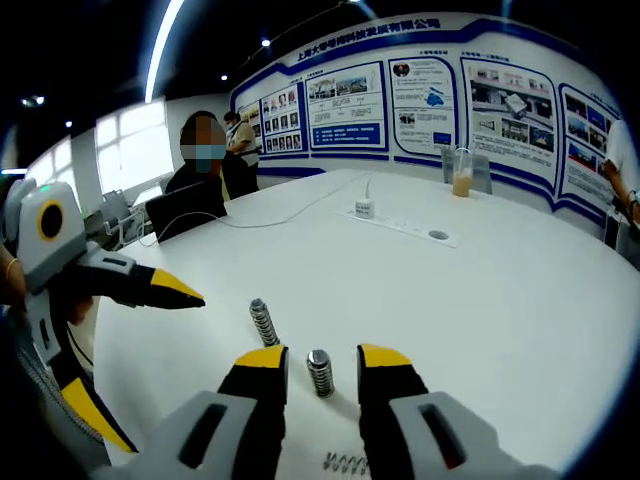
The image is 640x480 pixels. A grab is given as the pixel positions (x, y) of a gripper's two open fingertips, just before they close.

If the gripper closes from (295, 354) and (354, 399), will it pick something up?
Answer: Yes

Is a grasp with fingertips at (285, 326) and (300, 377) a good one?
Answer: No

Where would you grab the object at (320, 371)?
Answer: [[315, 411], [328, 348]]

